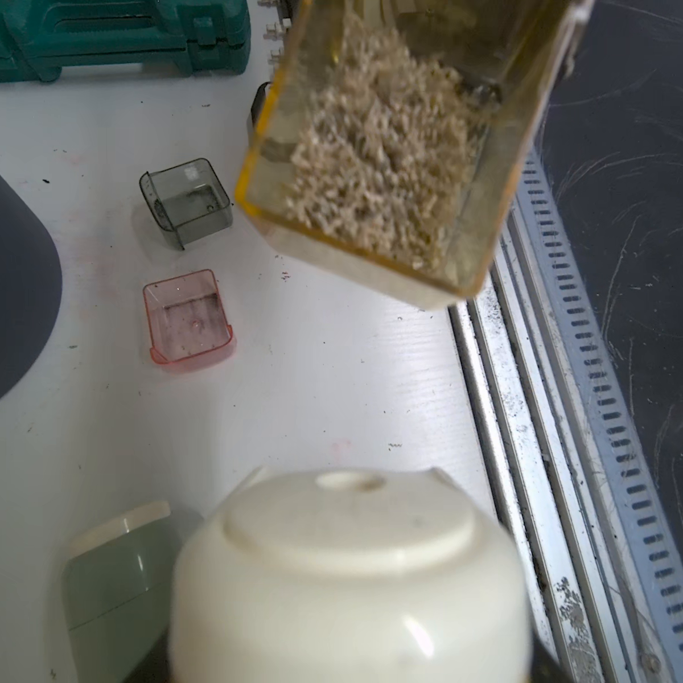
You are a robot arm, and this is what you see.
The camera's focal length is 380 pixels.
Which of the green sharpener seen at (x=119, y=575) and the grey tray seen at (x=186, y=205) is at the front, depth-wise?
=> The green sharpener is closer.
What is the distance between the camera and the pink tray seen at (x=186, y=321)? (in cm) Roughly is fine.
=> Roughly 29 cm from the viewpoint.
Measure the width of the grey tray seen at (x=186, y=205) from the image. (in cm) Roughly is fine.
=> My estimate is 6 cm.
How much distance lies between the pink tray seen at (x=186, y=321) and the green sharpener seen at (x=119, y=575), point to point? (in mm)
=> Just about 167 mm.
